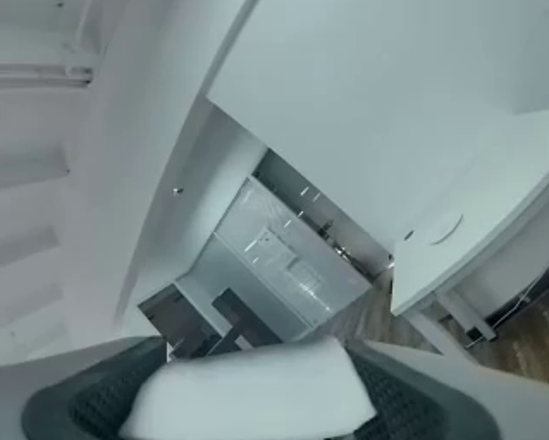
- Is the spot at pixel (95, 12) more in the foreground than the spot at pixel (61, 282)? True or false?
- True
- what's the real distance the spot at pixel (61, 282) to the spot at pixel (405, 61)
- 5.72 meters
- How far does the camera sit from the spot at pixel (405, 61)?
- 1.06 meters
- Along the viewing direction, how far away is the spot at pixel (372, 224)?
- 1.39 meters
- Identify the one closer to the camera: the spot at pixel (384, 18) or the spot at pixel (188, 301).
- The spot at pixel (384, 18)
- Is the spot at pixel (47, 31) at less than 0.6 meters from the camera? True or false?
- False
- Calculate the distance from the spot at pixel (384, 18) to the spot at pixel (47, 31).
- 2.42 meters
